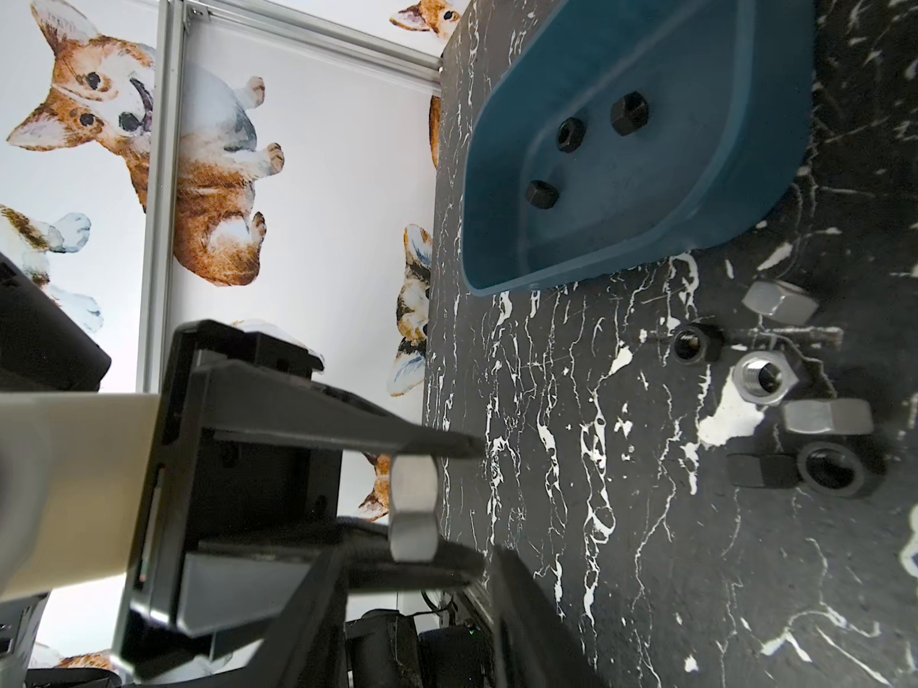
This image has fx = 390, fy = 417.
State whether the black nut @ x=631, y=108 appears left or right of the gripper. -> The answer is right.
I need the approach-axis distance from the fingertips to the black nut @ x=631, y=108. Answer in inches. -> I'd say 9.1 inches.
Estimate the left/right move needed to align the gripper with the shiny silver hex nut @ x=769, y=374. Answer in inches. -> Close to 6.6 inches to the right.
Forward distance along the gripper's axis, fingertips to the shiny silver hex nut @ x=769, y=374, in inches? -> Roughly 3.9 inches.
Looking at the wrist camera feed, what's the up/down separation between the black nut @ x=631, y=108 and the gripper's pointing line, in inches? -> It's 4.2 inches up.
